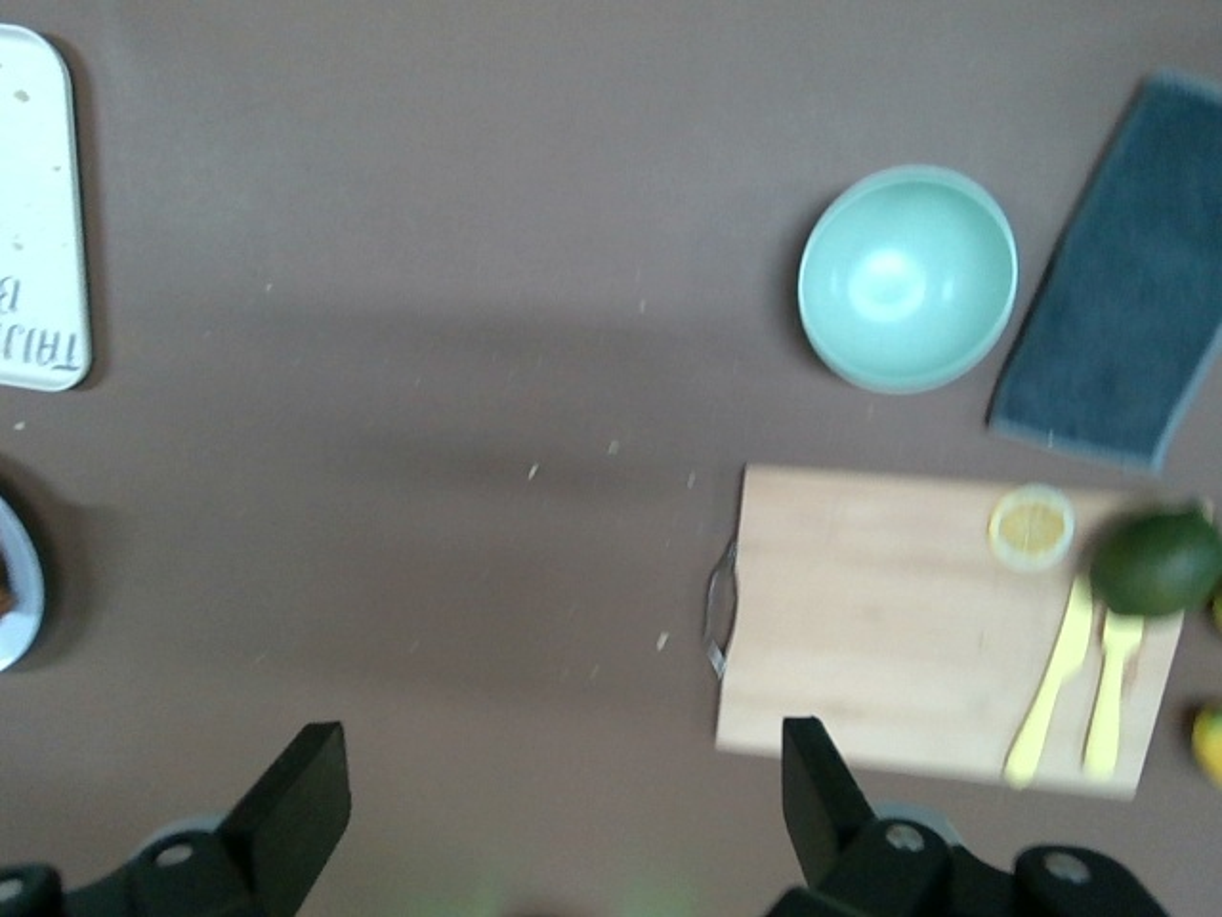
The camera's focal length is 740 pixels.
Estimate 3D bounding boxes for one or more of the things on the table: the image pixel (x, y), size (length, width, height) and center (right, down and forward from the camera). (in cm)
1. turquoise bowl: [907, 279], [13.7, 12.9, 4.6], [19.1, -11.7, 48.8] cm

